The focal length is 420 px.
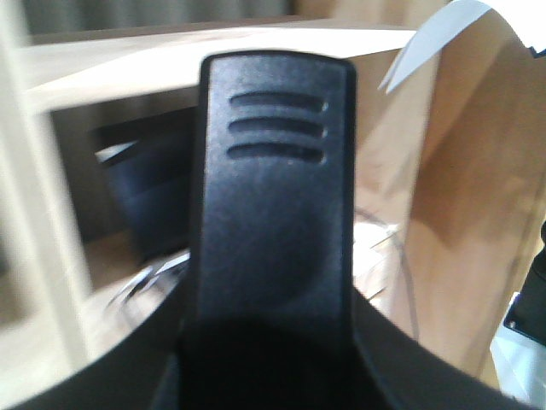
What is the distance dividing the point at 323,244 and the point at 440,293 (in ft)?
3.26

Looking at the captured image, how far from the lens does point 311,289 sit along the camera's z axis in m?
0.09

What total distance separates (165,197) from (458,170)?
0.56 m

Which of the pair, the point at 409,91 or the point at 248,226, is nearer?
the point at 248,226

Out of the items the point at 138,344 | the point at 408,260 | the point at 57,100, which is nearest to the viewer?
the point at 138,344

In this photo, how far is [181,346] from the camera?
79mm

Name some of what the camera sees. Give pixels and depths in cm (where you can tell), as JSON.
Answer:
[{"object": "black stapler", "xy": [273, 196], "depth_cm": 8.7}, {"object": "paper", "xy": [443, 34]}]

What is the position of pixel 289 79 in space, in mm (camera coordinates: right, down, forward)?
(6, -23, 90)

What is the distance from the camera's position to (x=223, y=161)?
0.09 m

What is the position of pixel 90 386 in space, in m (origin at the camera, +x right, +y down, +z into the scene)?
(-0.025, 0.029, 0.064)

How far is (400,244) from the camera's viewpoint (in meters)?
0.84

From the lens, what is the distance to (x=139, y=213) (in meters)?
0.66

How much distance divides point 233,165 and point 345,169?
24mm

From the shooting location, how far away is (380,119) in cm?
75.0

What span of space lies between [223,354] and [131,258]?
0.64 meters

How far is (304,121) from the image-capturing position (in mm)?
90

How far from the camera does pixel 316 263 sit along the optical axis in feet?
0.28

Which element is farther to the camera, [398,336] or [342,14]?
[342,14]
